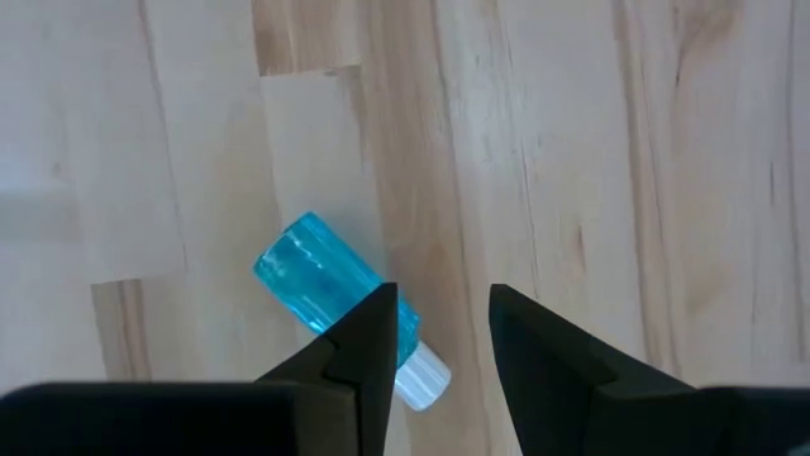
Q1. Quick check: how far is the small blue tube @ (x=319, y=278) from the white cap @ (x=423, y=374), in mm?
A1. About 56 mm

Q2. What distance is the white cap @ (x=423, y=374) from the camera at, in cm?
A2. About 16.4 cm

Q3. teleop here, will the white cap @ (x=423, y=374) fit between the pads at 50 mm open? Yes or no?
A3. Yes

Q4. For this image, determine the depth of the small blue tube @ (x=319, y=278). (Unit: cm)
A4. About 16.1 cm

